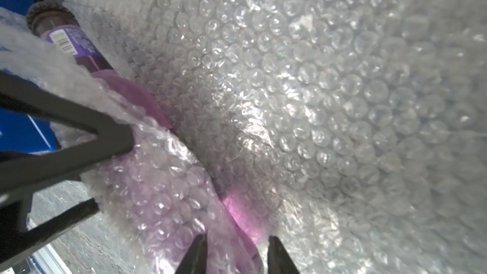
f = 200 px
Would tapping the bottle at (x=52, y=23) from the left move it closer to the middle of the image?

Yes

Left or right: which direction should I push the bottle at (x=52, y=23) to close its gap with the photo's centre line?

Right

